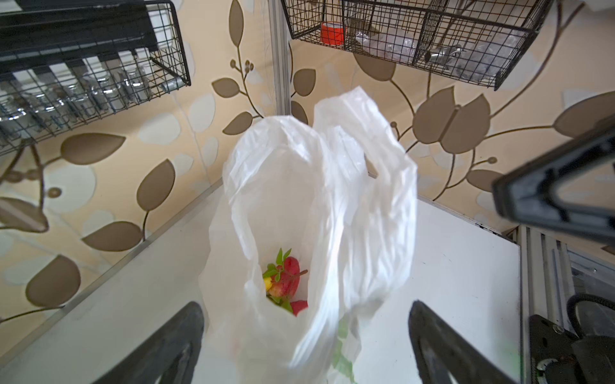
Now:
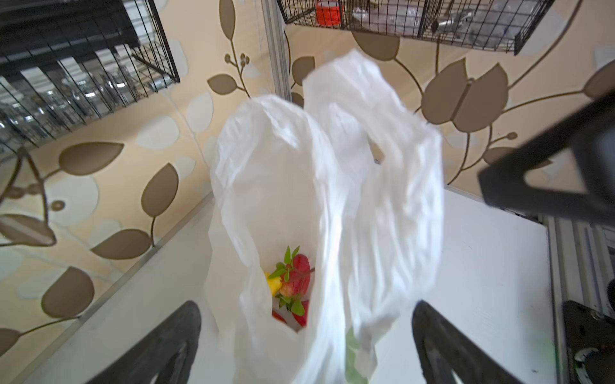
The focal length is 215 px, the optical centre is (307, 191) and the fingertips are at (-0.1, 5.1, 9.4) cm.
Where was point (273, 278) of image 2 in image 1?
[265, 278]
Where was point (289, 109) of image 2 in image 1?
[304, 129]
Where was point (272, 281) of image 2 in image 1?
[265, 280]
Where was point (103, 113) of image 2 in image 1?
[118, 109]
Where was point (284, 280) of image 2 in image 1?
[274, 280]
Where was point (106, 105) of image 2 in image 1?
[121, 101]
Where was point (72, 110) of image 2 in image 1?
[90, 104]
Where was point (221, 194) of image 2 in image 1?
[233, 193]
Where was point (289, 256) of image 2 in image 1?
[281, 258]
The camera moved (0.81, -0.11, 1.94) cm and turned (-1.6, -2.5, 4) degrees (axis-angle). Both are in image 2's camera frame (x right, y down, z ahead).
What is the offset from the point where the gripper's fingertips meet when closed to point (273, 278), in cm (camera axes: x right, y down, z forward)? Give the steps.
Same point in image 1: (265, 278)
Lens distortion: small
Corrected for the turn = (265, 278) rotated by (1.6, 2.5, -4) degrees = (281, 273)
Shift in x = 281 − 273 = 8 px, too small to triangulate
Depth by eye ≈ 34.2 cm
Right of the camera ≈ -5.3 cm
Down from the camera ≈ 13.0 cm
From the fingertips = (right, down, depth) − fingertips = (-5.3, 13.0, 34.2) − (-0.1, 5.1, 9.4) = (-5.2, 7.9, 24.8) cm
Between the fingers? no
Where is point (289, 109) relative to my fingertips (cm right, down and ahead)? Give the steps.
Same point in image 1: (304, 129)
Lens distortion: small
Corrected for the turn = (304, 129) rotated by (1.6, 2.5, -4) degrees = (309, 122)
Shift in x = 309 − 289 = 20 px
Pixels from centre = 309 − 307 = 2 px
Depth = (focal length × move right − pixels from centre × move ahead) ÷ shift = (215 × 0.81 − 2 × 1.94) ÷ 20 = (174.15 − 3.88) ÷ 20 = 170.27 ÷ 20 = 8.5 cm
Right of the camera = (x − centre x) × depth ÷ focal length = (289 − 307) × 8.5 ÷ 215 = -0.7 cm
Down from the camera = (y − centre y) × depth ÷ focal length = (109 − 191) × 8.5 ÷ 215 = -3.2 cm
From the fingertips = (right, down, depth) − fingertips = (-0.7, -3.2, 8.5) − (-0.1, 5.1, 9.4) = (-0.6, -8.3, -0.9) cm
Between the fingers? no
